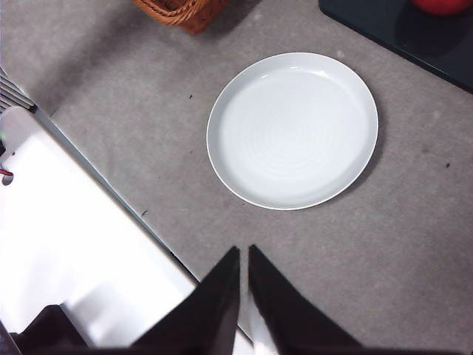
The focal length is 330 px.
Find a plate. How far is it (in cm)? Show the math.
Location: (293, 125)
Edges: (207, 131), (377, 131)
Size in the image = 377 - 207 = 170 px
Real size ≈ 18.5 cm
Distance from the camera = focal length × real size / size in the image = 330 × 18.5 / 170 = 35.9 cm
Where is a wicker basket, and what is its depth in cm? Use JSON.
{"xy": [193, 15], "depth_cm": 39.3}
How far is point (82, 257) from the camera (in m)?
0.40
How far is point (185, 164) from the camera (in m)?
0.40
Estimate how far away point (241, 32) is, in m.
0.44
